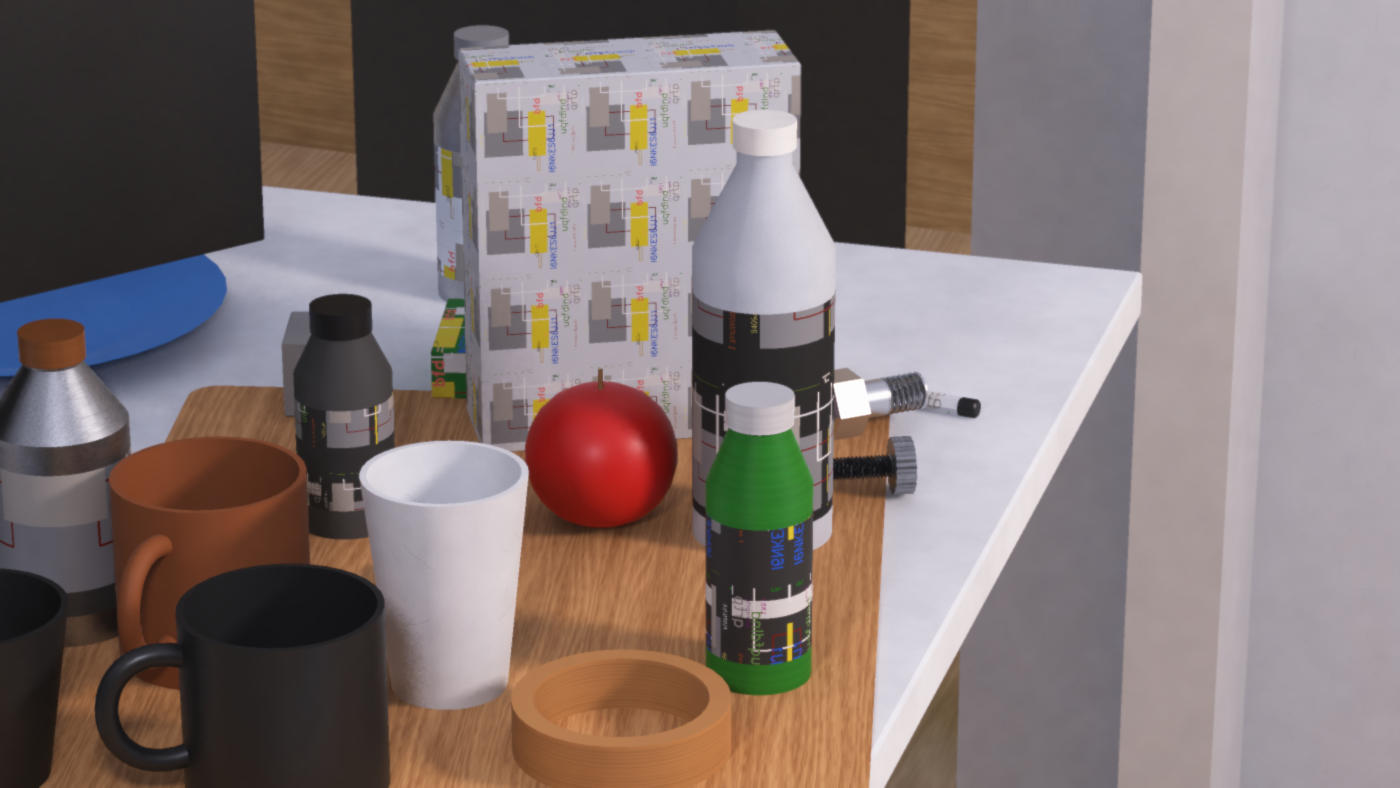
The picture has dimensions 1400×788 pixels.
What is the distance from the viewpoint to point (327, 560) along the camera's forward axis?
6.130 feet

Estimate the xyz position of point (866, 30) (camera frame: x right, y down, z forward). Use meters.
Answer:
(0.168, -0.367, 3.943)

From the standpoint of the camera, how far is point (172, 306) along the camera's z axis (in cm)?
216.4

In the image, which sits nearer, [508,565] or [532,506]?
[508,565]

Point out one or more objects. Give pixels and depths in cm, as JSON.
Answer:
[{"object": "bolt", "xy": [873, 399], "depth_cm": 200.9}]

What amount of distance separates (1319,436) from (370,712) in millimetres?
1519

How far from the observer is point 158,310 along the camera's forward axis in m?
2.165

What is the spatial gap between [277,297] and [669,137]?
352mm

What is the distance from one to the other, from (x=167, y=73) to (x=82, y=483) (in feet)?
0.871

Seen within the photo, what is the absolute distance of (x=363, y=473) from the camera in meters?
1.706

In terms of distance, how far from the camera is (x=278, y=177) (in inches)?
196.68

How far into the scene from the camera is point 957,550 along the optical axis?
1.884 meters

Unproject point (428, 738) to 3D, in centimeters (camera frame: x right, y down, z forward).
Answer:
(-11.8, 14.9, 169.5)

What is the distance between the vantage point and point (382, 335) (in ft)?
7.064

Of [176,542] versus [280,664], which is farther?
[176,542]

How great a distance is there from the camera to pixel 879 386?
2.012m

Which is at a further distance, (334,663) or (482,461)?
(482,461)

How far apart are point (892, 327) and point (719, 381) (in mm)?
336
